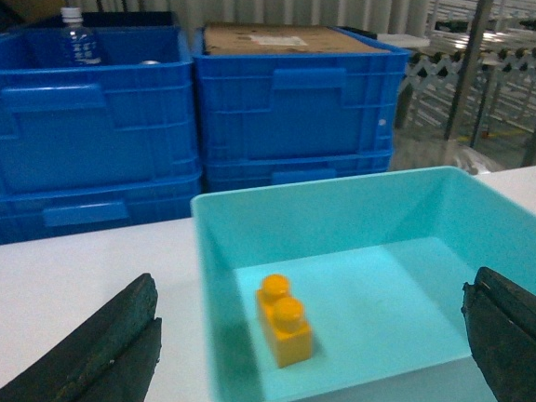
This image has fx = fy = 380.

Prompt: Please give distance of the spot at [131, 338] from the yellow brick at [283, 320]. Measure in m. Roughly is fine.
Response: 0.23 metres.

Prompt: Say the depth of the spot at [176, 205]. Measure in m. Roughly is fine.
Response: 0.56 metres.

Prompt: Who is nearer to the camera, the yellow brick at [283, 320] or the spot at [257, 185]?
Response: The yellow brick at [283, 320].

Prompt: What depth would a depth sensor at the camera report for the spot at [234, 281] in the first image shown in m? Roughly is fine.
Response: 0.42 metres.

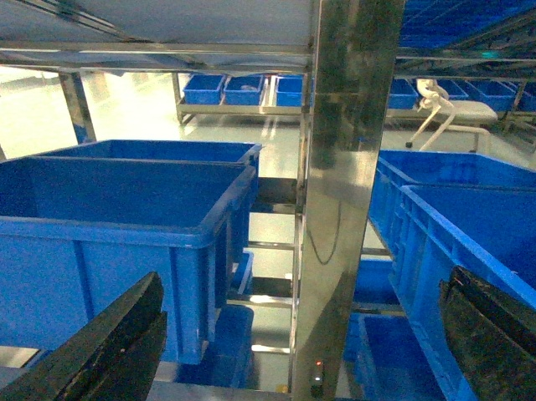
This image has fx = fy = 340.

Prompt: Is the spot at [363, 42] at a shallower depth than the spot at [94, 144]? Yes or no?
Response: Yes.

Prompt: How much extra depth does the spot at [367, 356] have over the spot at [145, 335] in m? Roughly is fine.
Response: 0.73 metres.

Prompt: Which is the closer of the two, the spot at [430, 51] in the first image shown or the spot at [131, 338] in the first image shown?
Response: The spot at [131, 338] in the first image shown.

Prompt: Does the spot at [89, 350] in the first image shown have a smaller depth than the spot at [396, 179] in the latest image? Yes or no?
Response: Yes.

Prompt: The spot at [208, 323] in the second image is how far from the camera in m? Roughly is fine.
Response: 0.40 metres.

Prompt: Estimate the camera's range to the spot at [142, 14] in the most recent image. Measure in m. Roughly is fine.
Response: 0.28 metres.

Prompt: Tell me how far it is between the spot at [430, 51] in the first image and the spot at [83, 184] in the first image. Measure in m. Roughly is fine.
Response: 1.47 metres.

